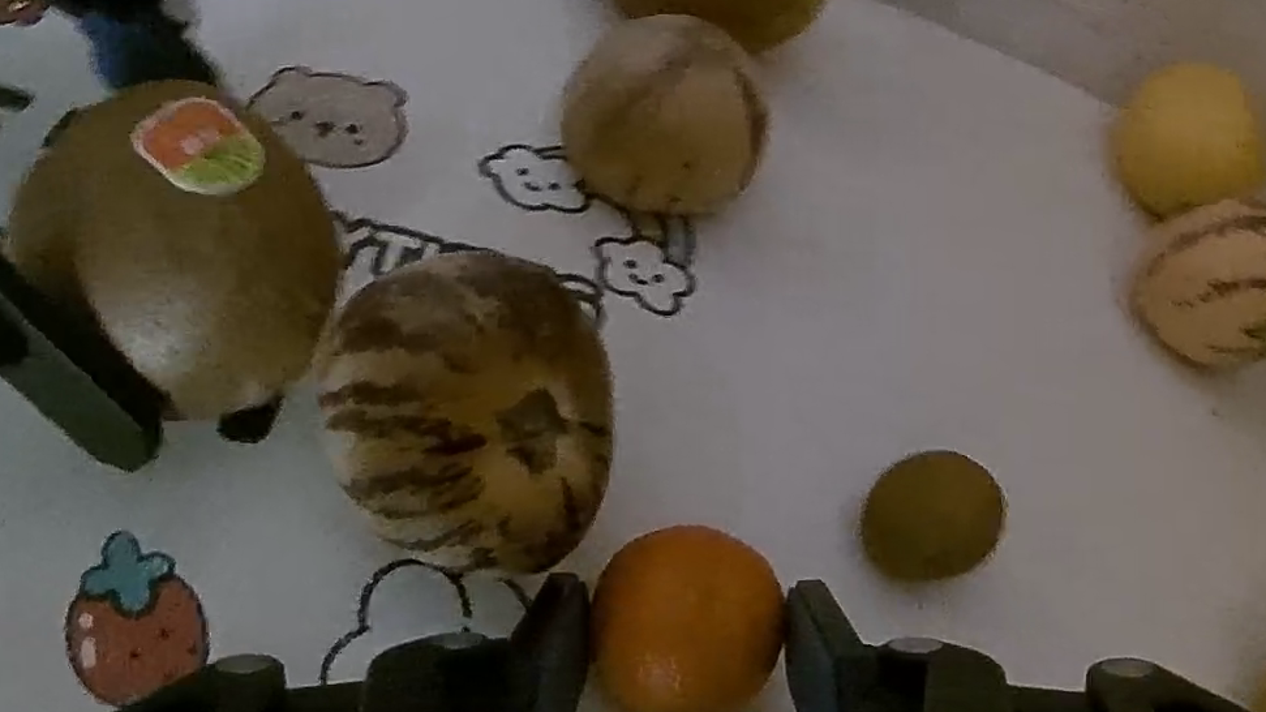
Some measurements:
What's the grasp width for the striped melon-like fruit?
Answer:
about 0.046 metres
